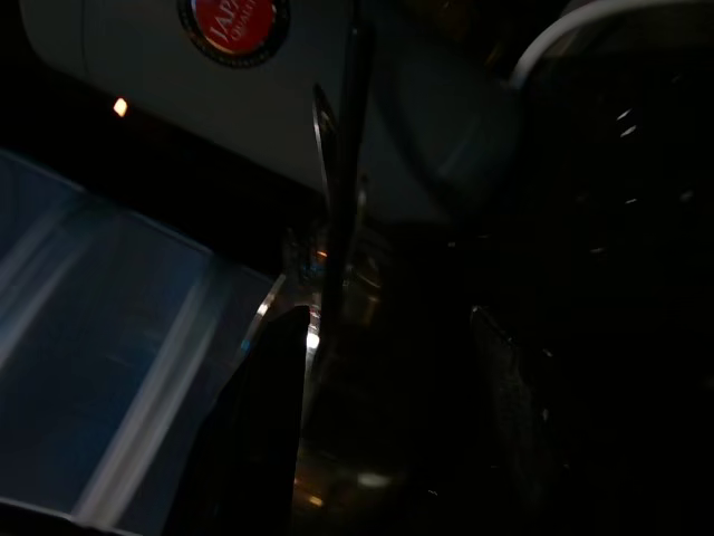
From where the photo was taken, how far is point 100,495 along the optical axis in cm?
31.2

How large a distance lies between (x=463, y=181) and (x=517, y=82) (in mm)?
78

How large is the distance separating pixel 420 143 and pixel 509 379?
176 millimetres

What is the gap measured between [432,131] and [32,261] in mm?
258

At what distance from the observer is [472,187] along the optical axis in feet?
0.83

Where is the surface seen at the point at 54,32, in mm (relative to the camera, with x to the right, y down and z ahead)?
(-143, -113, 210)

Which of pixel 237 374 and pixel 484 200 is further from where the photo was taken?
pixel 484 200

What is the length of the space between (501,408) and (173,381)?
27.4 cm

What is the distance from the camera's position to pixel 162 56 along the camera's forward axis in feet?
0.70

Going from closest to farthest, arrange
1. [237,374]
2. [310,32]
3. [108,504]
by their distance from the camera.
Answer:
[237,374] < [310,32] < [108,504]

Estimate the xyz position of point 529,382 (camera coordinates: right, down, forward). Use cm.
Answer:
(3.1, 2.0, 7.9)

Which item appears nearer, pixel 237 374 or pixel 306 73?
pixel 237 374

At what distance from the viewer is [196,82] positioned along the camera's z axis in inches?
8.75

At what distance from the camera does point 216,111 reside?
0.772 feet

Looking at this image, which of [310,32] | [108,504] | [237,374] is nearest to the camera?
[237,374]

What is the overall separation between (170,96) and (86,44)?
0.04m

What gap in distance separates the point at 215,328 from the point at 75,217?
0.419 feet

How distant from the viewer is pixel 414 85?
225 mm

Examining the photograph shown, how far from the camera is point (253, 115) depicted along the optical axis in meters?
0.23

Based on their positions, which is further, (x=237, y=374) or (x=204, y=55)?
(x=204, y=55)

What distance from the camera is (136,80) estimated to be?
0.23m

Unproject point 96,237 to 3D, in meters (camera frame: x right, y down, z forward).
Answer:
(-0.186, -0.024, 0.320)

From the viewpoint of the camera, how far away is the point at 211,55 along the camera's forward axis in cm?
21.1
